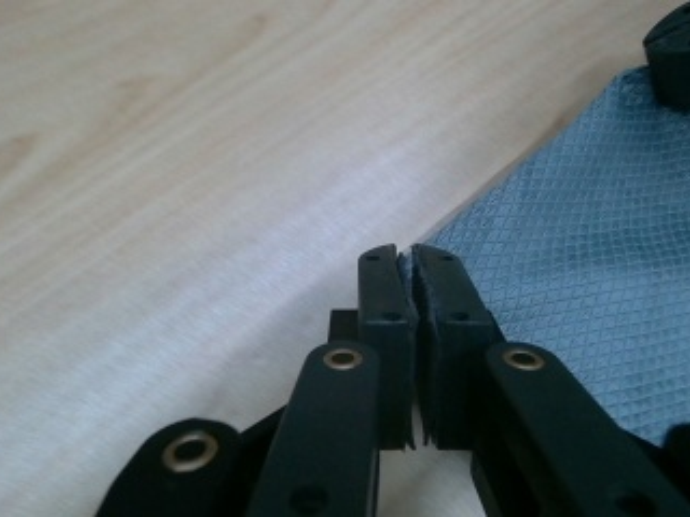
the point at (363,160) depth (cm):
14.1
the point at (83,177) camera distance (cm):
13.2
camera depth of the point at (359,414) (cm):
6.0
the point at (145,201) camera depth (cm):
13.0
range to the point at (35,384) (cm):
10.8
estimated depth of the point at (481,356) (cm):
7.3
